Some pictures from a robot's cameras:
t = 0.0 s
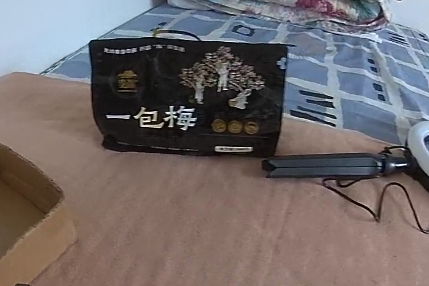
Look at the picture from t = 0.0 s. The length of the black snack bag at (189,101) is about 234 mm.
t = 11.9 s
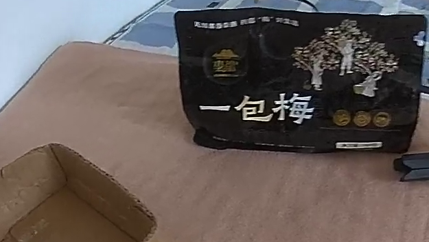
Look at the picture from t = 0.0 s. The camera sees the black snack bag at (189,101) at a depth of 415 mm.
